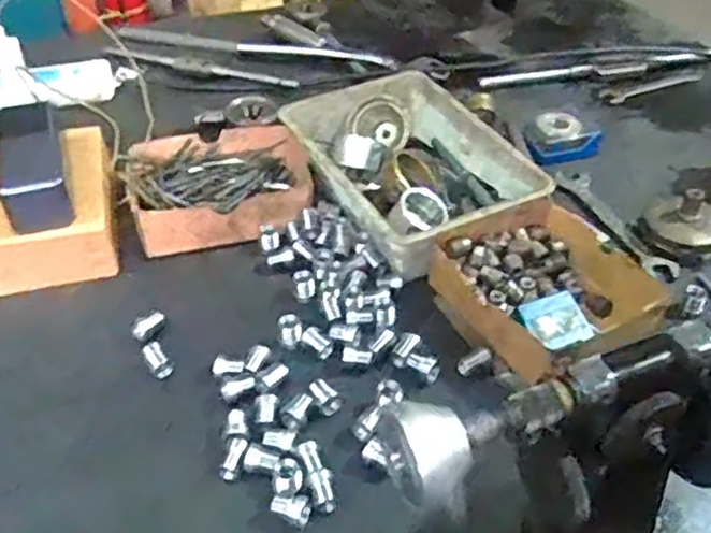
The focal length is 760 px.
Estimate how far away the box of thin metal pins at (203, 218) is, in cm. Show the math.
Edges: (128, 204), (309, 170)
True size ≈ 18.1 cm
Size in the image = sqrt((309 - 128)^2 + (204 - 170)^2) = 184 px
Distance from the camera = focal length * true size / size in the image = 760 * 18.1 / 184 = 74.8 cm
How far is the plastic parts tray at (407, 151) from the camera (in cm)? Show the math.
Edges: (278, 112), (546, 215)
True size ≈ 28.9 cm
Size in the image = sqrt((546 - 278)^2 + (215 - 112)^2) = 287 px
Distance from the camera = focal length * true size / size in the image = 760 * 28.9 / 287 = 76.5 cm
